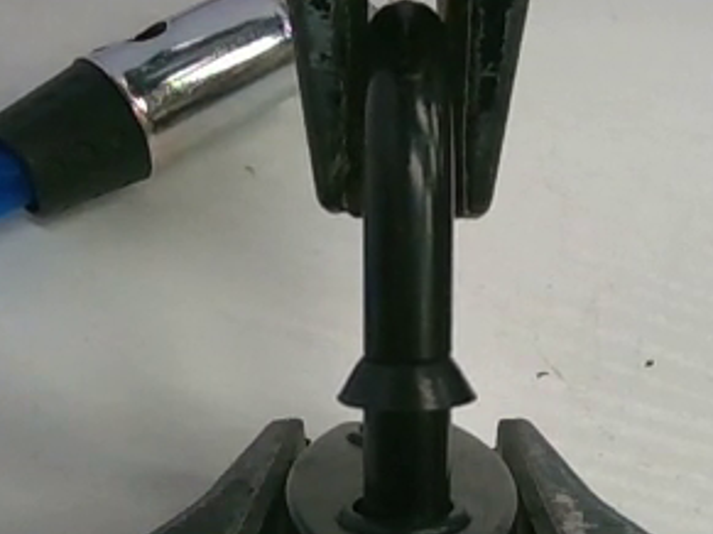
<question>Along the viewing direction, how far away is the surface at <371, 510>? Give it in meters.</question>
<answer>Around 0.091 meters</answer>
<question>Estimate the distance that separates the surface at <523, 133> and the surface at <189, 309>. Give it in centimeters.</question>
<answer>Around 8.8 centimeters</answer>
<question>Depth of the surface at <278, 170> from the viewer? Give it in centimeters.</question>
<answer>Around 20.1 centimeters</answer>
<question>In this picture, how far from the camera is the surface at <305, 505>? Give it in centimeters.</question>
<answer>Around 9.5 centimeters</answer>
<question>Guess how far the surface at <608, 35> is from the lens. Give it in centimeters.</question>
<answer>Around 24.3 centimeters</answer>
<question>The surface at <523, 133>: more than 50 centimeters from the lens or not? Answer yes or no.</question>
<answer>No</answer>
